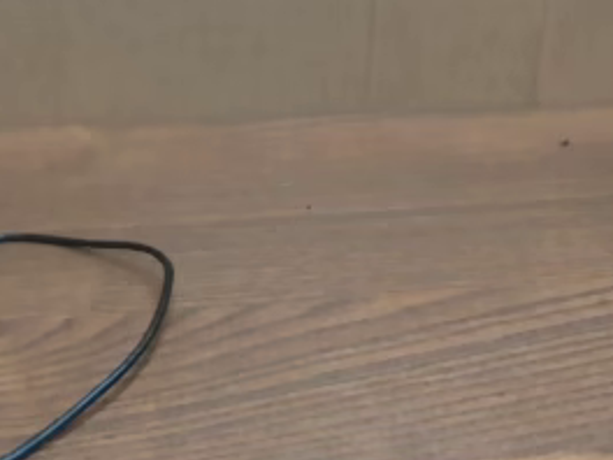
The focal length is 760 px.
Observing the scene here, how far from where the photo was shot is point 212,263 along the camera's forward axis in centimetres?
43.7

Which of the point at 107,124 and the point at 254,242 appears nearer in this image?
the point at 254,242

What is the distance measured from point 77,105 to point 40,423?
1.083 feet

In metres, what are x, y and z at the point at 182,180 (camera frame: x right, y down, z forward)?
(-0.086, -0.035, 0.525)

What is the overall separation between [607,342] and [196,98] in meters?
0.369

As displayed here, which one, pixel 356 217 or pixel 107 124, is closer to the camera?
pixel 356 217

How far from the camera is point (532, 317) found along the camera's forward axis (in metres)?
0.401

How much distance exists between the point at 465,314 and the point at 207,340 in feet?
0.447

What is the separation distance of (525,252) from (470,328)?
0.089 m

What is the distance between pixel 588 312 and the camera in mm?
403

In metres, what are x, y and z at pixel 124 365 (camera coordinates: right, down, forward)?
(-0.085, 0.063, 0.355)

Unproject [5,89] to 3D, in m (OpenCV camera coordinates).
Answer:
(-0.232, -0.109, 0.583)

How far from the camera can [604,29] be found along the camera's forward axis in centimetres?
62.9

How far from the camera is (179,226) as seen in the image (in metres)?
0.472

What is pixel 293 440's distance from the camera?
324mm

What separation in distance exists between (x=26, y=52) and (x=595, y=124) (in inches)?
18.06

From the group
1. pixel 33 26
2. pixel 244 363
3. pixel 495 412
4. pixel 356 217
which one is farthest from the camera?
pixel 33 26

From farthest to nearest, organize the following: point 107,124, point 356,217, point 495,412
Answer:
point 107,124
point 356,217
point 495,412

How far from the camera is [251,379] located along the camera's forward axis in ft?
1.165

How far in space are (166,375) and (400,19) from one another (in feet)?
1.205

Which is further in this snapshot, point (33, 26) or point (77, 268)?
point (33, 26)

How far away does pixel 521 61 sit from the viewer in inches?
24.88

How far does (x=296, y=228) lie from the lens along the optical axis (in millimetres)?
472
